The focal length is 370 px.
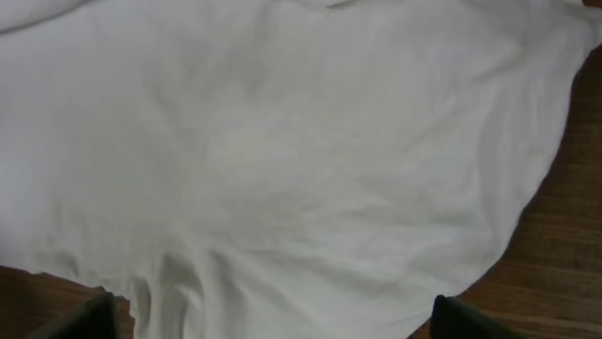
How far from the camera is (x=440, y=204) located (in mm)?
189

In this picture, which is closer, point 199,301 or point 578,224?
point 578,224

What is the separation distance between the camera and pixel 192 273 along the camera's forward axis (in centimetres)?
24.7

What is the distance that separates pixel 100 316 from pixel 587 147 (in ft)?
0.656

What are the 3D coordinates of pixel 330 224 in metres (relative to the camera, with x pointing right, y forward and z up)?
(0.017, 0.213, -0.031)

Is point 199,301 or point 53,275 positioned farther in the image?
point 53,275

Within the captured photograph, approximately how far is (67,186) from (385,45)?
0.828 ft

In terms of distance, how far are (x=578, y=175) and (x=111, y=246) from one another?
29.2 centimetres

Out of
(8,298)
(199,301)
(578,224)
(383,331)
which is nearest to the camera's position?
(578,224)

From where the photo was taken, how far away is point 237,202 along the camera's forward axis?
232 mm

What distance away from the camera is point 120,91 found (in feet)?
0.820

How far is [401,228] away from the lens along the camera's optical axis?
199 mm

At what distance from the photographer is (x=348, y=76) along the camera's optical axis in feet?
0.656

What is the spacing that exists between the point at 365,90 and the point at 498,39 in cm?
6.4

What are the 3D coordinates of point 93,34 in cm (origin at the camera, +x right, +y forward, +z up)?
(-14.2, 24.9, 9.3)

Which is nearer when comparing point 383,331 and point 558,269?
point 558,269

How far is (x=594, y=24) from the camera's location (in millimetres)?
164

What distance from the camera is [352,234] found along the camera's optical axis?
0.687ft

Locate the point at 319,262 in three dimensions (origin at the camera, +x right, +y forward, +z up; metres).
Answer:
(0.011, 0.218, -0.054)

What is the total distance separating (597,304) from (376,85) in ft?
0.482

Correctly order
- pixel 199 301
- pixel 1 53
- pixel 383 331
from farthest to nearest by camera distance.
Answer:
pixel 1 53 → pixel 199 301 → pixel 383 331

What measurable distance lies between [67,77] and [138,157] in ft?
0.272

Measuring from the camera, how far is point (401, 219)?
0.198 m
